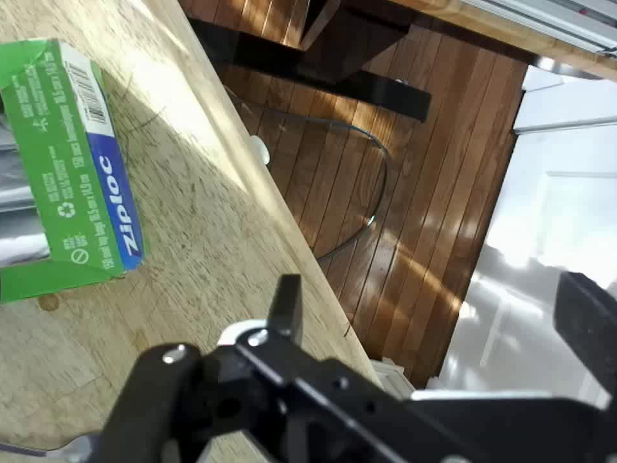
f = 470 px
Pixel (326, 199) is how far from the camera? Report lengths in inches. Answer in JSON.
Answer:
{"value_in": 47.7}
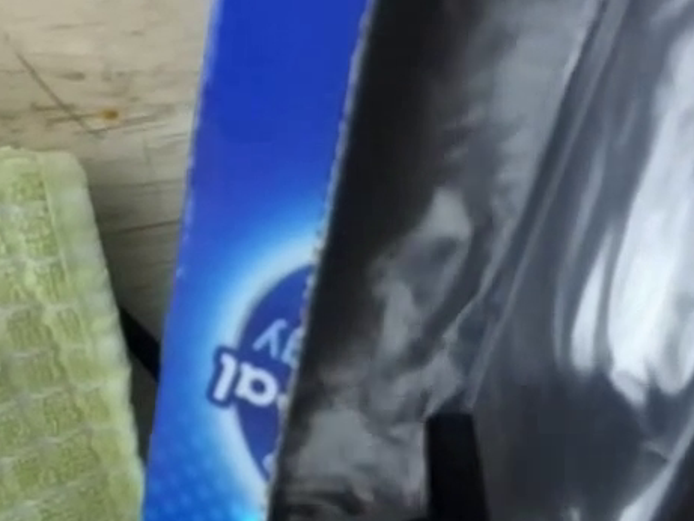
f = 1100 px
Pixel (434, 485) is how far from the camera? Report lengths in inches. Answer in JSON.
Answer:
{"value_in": 5.5}
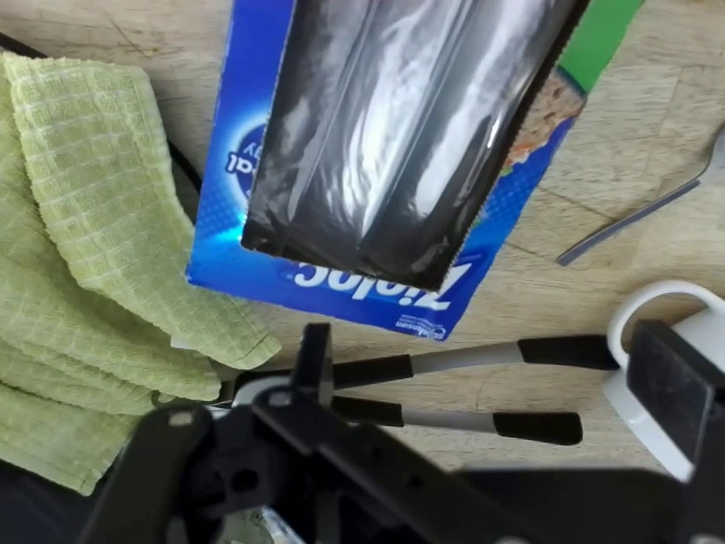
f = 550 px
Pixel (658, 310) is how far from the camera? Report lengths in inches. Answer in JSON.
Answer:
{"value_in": 14.7}
